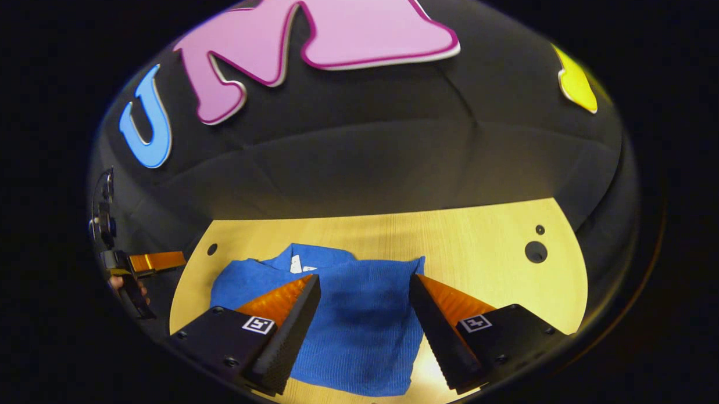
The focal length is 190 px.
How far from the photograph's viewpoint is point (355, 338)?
0.654 feet

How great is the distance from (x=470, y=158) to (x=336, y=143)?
0.189 m

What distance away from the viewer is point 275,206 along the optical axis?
407 millimetres

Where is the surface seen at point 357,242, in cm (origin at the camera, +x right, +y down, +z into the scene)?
(-0.4, 9.1, 36.2)

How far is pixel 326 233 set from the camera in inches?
15.58

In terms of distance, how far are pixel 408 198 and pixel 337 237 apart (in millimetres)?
172

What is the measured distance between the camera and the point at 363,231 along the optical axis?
0.378 metres

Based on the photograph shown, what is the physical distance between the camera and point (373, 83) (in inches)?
5.97

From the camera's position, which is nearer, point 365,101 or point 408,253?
point 365,101

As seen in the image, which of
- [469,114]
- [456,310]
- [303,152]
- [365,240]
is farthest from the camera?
[365,240]

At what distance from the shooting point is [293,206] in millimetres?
396

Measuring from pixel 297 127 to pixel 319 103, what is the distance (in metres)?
0.050

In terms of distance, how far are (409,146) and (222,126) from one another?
0.896 ft

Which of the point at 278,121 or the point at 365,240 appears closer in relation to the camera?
the point at 278,121

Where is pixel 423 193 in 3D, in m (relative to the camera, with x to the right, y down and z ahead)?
(0.112, -0.018, 0.312)

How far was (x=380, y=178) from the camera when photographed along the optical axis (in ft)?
0.947

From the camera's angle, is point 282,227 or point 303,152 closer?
point 303,152

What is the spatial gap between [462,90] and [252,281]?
512 mm

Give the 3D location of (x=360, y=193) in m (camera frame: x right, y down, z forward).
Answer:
(0.001, -0.018, 0.329)

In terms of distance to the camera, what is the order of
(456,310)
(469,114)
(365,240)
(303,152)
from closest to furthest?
(456,310) → (469,114) → (303,152) → (365,240)

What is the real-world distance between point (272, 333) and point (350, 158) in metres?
0.243

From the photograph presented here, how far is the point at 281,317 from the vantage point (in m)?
0.078

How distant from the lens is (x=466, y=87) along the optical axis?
13.6cm
